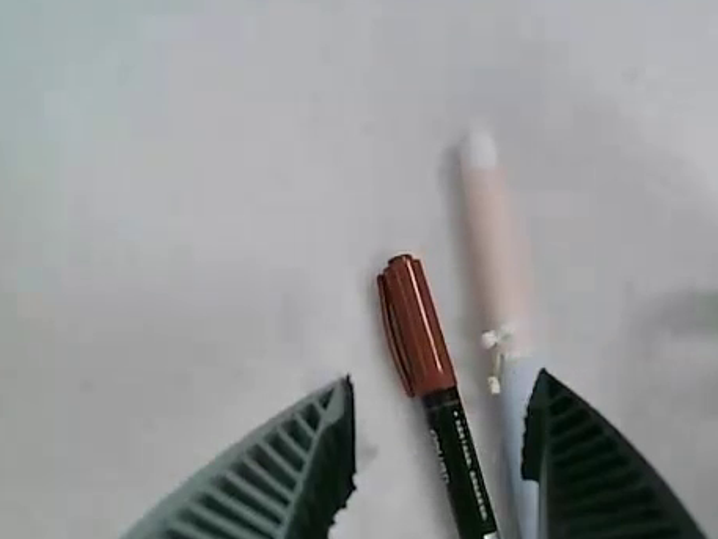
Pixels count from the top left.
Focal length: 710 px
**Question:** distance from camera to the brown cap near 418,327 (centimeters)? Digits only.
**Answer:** 20.6

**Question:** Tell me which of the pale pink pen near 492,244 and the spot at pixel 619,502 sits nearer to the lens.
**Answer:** spot at pixel 619,502

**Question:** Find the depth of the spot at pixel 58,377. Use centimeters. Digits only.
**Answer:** 21.4

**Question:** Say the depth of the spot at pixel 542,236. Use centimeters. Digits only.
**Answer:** 22.2

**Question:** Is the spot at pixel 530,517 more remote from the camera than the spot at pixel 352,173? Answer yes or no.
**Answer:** no

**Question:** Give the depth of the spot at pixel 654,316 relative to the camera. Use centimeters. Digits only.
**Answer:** 21.4

